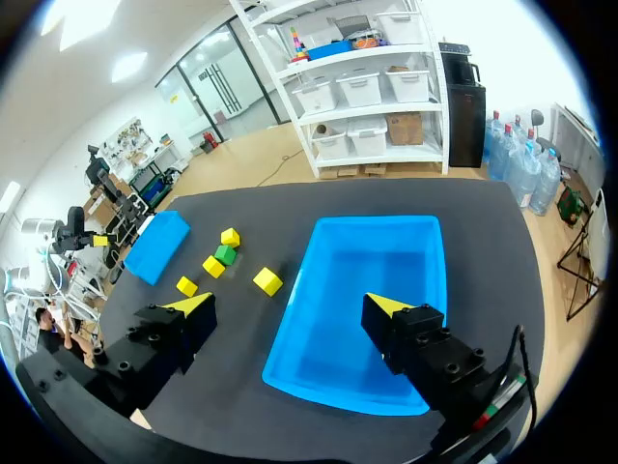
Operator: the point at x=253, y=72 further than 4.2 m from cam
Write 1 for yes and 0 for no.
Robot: 0
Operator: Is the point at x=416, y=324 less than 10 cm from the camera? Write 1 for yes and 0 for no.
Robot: 1
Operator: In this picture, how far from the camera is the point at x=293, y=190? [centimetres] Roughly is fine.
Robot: 50 cm
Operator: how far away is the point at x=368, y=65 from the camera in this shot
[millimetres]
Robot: 1197 mm
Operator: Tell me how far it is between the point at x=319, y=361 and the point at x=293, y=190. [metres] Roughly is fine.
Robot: 0.38 m
